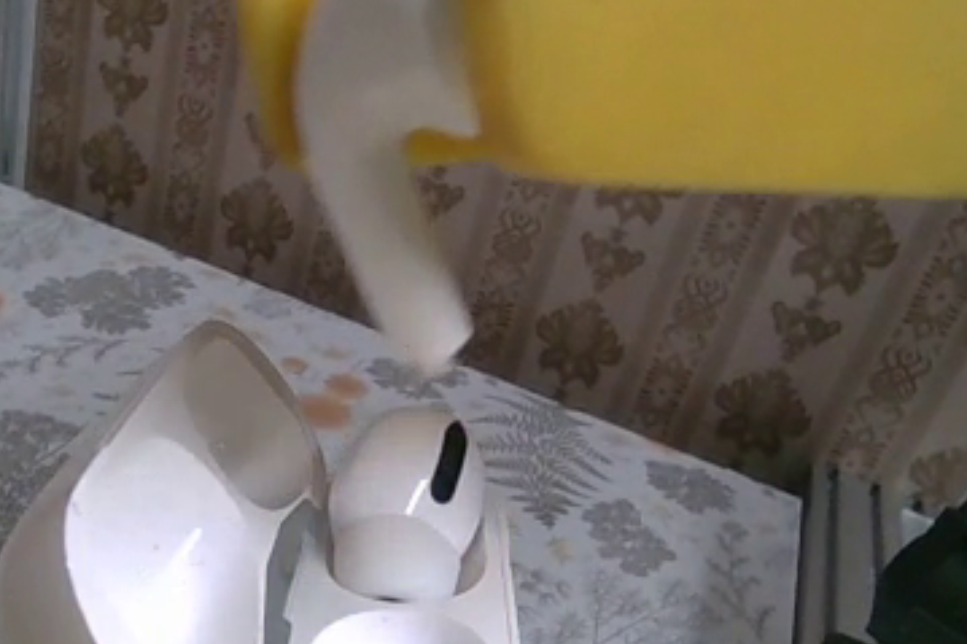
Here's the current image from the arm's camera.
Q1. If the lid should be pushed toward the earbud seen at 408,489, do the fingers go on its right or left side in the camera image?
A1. Left

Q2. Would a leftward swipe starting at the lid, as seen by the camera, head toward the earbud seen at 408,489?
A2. No

